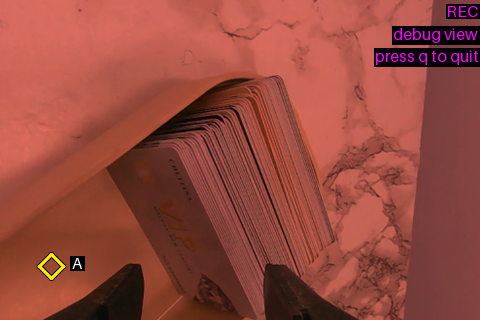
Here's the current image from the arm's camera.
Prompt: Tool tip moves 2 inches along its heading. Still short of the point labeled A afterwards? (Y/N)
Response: N

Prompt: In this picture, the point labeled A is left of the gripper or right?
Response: left

